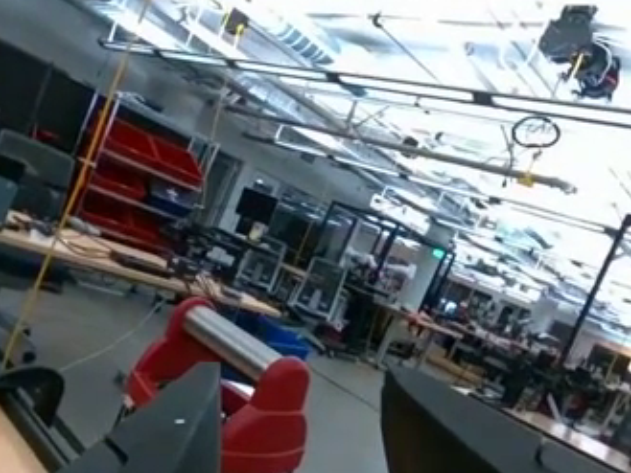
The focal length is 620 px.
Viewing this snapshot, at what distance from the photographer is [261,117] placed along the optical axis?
5.244 meters

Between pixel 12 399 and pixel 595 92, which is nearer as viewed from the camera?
pixel 12 399

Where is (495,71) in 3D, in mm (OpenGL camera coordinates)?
(1175, 1085, -4365)

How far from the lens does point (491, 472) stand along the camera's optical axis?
6.9cm

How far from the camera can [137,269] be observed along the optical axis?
98.91 inches

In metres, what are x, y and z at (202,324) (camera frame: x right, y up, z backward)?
(-0.073, -0.056, -0.386)

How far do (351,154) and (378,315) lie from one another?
53.37 inches

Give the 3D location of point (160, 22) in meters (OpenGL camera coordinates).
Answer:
(-1.230, 1.681, -4.854)

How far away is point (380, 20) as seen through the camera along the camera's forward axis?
4.464m

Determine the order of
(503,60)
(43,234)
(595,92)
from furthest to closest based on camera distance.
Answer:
(503,60) > (595,92) > (43,234)

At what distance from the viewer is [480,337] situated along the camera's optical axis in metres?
4.780

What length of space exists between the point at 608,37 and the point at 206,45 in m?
2.894

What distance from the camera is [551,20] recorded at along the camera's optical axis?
3619mm

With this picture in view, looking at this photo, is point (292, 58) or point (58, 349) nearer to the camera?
point (58, 349)

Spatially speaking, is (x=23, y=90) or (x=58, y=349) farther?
(x=23, y=90)

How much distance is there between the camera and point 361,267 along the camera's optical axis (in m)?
5.160

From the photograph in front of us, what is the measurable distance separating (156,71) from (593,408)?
3970 millimetres

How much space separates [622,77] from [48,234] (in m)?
3.243

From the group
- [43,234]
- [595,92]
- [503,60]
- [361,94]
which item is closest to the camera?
[43,234]

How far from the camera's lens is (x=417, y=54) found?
467.7 centimetres

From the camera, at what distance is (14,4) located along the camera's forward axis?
4432 millimetres

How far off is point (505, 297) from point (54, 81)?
12.323 feet

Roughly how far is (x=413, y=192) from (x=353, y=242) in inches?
25.97
